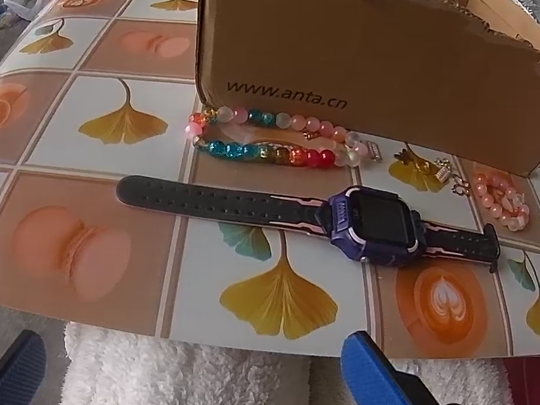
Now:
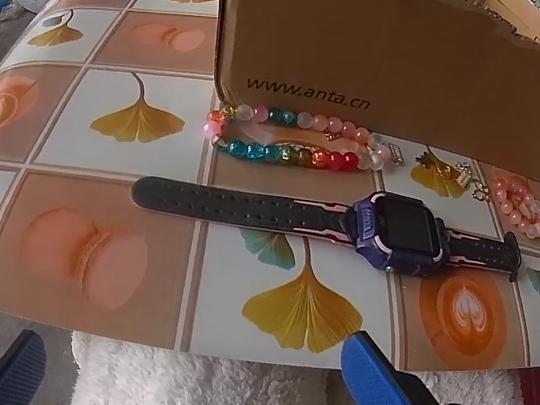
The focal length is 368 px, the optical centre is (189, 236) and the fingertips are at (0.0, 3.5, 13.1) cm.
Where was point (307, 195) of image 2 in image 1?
[284, 191]
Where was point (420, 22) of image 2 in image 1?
[391, 23]
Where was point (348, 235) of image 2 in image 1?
[323, 228]
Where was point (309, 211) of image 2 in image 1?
[285, 205]
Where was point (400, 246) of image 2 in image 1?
[374, 237]
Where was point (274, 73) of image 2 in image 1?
[253, 76]
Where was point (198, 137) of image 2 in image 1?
[180, 138]
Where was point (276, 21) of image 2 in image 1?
[251, 26]
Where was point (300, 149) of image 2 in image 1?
[278, 148]
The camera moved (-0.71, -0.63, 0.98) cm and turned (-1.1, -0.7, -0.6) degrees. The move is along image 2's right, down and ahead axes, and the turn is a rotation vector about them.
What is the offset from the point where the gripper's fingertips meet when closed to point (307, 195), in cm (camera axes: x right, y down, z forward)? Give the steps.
Match in image 1: (284, 191)
Lens distortion: too large to triangulate
Estimated depth: about 18.3 cm
Right of the camera: about 6.1 cm
Down from the camera: about -2.1 cm
From the fingertips = (right, down, depth) - fingertips = (6.1, -2.1, 18.3) - (0.0, 3.5, 13.1) = (6.1, -5.6, 5.2) cm
Would closing now pinch that exact spot? no
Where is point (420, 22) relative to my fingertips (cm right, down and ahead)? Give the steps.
Match in image 1: (391, 23)
Lens distortion: too large to triangulate
Estimated depth: about 13.6 cm
Right of the camera: about 11.7 cm
Down from the camera: about -10.8 cm
From the fingertips = (right, down, depth) - fingertips = (11.7, -10.8, 13.6) - (0.0, 3.5, 13.1) = (11.7, -14.3, 0.5) cm
Would closing now pinch that exact spot? no
